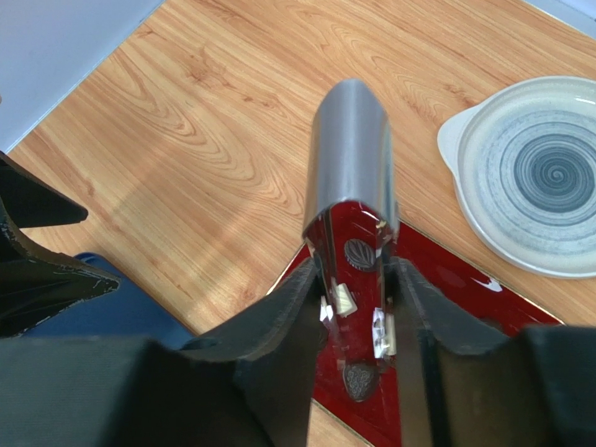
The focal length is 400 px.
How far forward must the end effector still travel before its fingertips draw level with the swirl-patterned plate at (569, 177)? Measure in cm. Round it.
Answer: 18 cm
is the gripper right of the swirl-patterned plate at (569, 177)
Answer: no
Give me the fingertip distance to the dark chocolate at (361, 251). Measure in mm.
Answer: 27 mm
